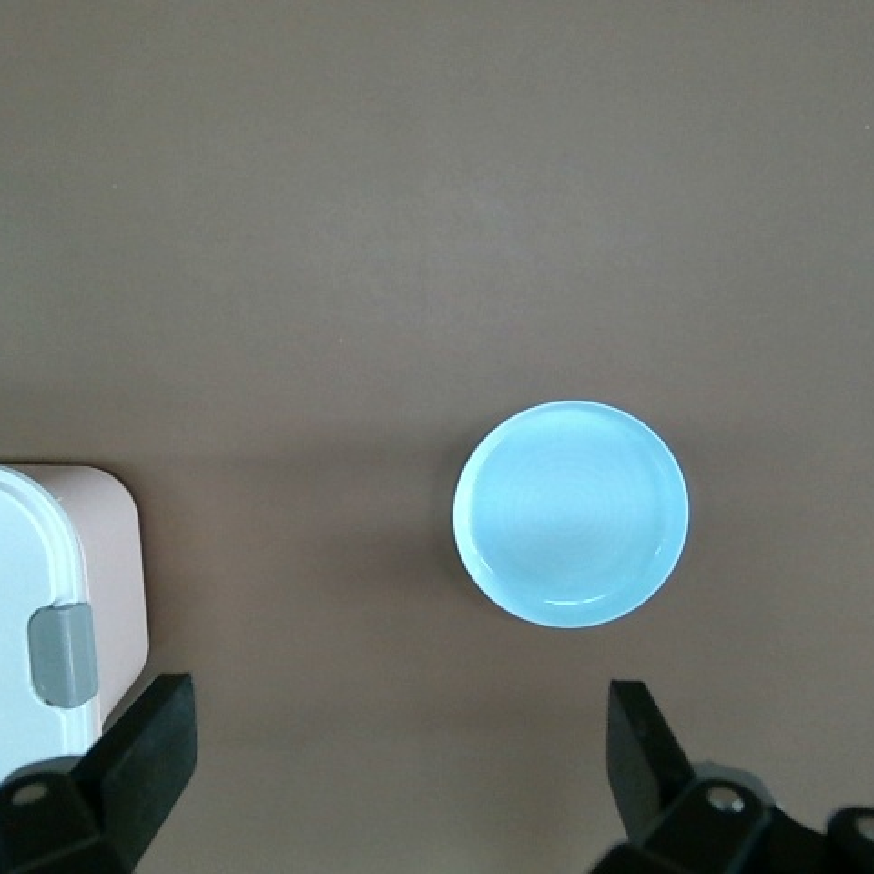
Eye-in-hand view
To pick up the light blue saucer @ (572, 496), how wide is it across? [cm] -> 18.5 centimetres
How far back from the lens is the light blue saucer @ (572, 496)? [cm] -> 56.9 centimetres
